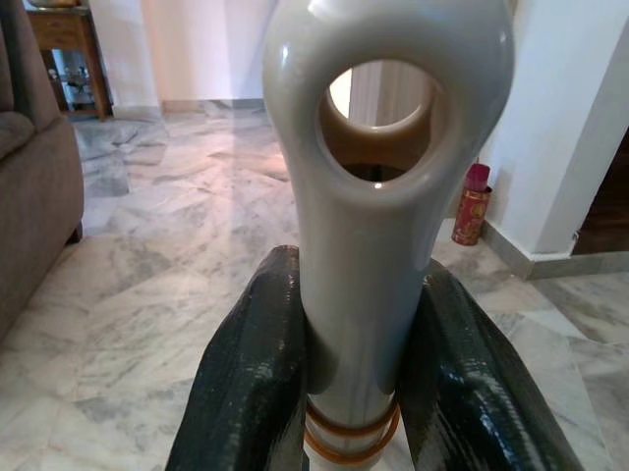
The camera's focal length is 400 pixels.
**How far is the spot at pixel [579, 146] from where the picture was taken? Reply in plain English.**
The depth is 107.8 centimetres.

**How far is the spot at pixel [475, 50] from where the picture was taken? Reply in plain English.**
The depth is 6.2 centimetres.

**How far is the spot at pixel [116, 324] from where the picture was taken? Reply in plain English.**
The depth is 107.6 centimetres.

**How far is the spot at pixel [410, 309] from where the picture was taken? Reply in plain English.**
The depth is 6.7 centimetres.

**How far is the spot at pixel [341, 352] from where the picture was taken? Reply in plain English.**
The depth is 6.8 centimetres.

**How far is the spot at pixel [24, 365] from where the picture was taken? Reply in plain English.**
The depth is 95.4 centimetres.

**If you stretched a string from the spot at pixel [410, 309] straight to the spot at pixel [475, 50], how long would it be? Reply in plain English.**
I get 4.3 centimetres.

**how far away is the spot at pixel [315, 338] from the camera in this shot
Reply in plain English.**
Close to 6.8 centimetres.

